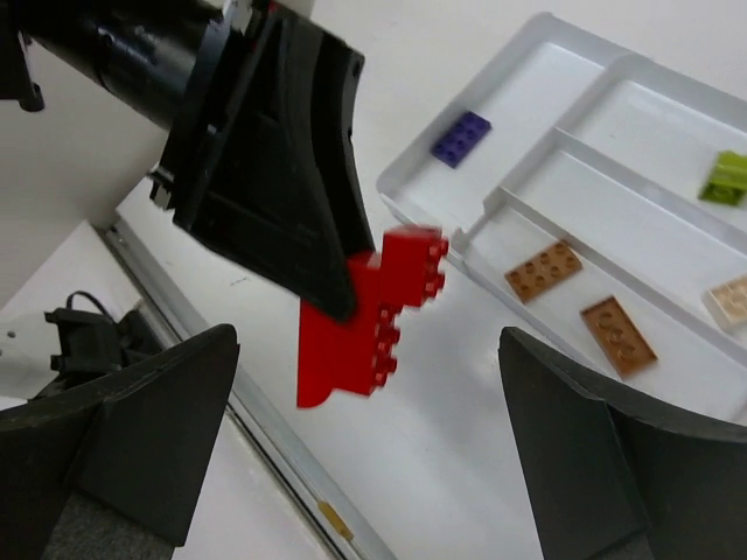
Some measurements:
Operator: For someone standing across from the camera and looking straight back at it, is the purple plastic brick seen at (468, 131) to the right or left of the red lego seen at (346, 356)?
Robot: left
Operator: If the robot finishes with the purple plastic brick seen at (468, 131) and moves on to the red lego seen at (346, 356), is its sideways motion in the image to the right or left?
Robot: left
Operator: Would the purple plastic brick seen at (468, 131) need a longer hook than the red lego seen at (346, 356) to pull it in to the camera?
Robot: yes
